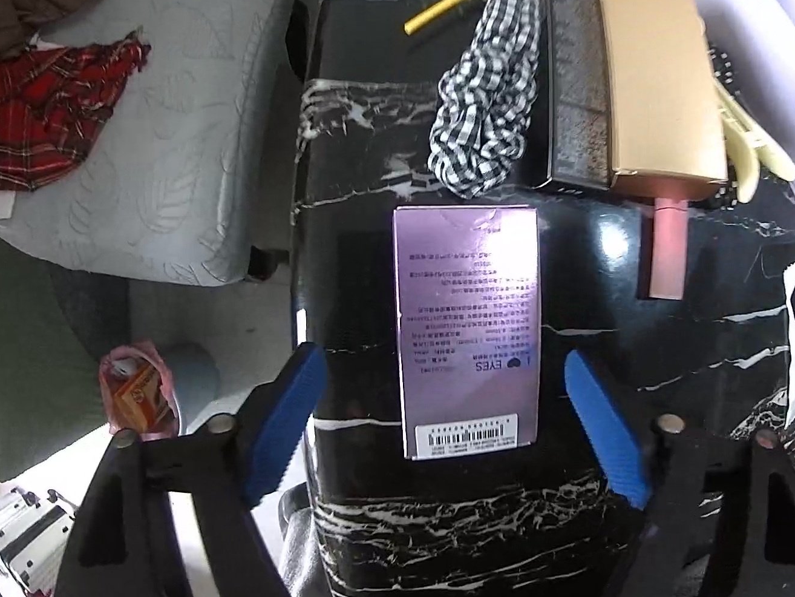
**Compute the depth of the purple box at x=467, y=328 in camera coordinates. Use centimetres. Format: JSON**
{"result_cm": 12}

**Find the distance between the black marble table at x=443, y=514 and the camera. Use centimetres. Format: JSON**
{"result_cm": 13}

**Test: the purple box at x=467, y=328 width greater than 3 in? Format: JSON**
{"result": false}

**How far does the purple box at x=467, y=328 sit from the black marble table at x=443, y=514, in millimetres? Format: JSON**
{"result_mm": 93}

